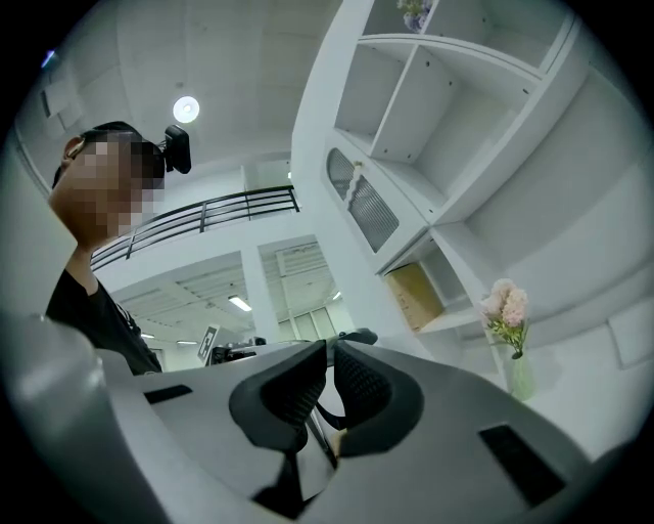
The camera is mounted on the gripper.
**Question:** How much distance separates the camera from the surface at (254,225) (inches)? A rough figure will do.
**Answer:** Estimated at 79 in.

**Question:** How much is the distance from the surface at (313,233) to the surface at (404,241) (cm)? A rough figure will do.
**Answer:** roughly 182 cm

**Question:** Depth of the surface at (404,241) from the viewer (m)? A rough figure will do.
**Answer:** I'd estimate 0.43 m.

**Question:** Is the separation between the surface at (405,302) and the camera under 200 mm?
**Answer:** no

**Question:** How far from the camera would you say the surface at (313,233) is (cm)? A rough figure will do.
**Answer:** About 216 cm.

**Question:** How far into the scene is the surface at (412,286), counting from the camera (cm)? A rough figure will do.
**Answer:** Somewhere near 53 cm.

